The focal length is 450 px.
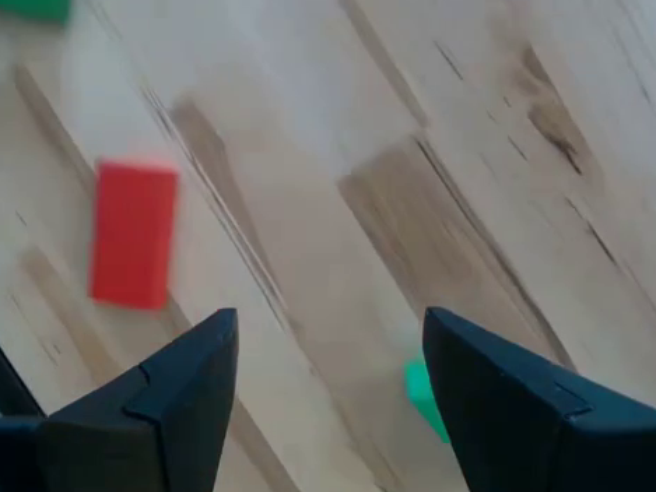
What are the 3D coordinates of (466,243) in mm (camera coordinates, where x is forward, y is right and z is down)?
(187, 55, -1)

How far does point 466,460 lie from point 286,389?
0.413 feet

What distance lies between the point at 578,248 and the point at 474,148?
56mm

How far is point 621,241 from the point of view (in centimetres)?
18.3

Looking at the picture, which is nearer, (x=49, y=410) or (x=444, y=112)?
(x=444, y=112)

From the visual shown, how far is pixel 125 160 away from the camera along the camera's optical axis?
19.2 centimetres

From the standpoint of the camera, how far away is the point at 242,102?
7.29 inches

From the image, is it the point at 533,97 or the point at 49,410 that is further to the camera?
the point at 49,410

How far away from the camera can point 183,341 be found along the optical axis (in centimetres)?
8.3

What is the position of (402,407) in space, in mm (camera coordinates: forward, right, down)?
(200, 32, 70)

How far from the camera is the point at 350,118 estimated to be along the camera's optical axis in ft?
0.601

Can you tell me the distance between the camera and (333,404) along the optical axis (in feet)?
0.664

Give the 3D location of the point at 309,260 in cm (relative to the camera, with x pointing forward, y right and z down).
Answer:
(19.3, -0.8, 0.6)

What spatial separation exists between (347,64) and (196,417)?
15.0 cm

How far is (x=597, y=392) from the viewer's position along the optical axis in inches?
2.73

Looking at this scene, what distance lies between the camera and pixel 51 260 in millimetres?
202

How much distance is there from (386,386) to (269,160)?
10.9 centimetres

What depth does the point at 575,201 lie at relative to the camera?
18.2 centimetres

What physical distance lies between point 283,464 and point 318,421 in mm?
28

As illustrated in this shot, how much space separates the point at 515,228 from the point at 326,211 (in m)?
0.075
